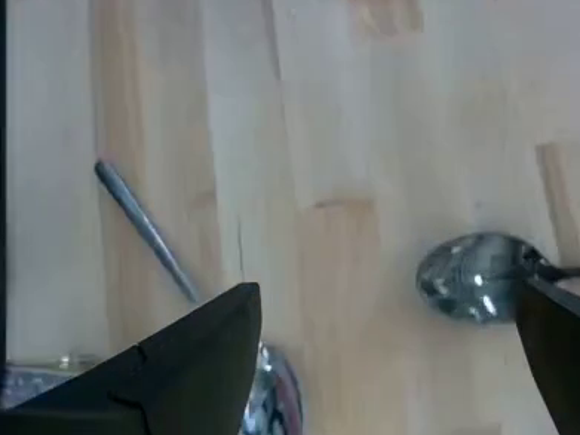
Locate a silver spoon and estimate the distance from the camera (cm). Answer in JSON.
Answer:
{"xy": [273, 410], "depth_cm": 23.7}

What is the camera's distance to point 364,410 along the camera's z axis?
24.0cm

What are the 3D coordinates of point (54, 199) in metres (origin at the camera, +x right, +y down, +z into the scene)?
(-0.144, -0.011, 0.318)

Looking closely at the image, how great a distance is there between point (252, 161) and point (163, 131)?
0.201 feet

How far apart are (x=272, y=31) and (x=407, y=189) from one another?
0.420 feet

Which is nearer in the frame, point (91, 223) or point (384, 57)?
point (384, 57)

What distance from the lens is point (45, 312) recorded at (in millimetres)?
304

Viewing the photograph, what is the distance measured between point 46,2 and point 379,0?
8.94 inches

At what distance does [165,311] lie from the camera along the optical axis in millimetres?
282

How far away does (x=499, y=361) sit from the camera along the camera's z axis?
0.23 meters

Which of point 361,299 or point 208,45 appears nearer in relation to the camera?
point 361,299

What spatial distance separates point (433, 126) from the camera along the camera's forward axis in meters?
0.26

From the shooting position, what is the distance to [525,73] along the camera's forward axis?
0.808 feet

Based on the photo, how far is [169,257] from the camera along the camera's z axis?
287 millimetres

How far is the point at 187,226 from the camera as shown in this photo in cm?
28.8

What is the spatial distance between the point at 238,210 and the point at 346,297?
80mm

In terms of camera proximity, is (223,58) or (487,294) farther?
(223,58)

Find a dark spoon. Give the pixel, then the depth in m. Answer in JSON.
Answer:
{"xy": [470, 276], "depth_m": 0.215}

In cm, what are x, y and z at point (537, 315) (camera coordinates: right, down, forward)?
(5.5, 2.2, 10.1)
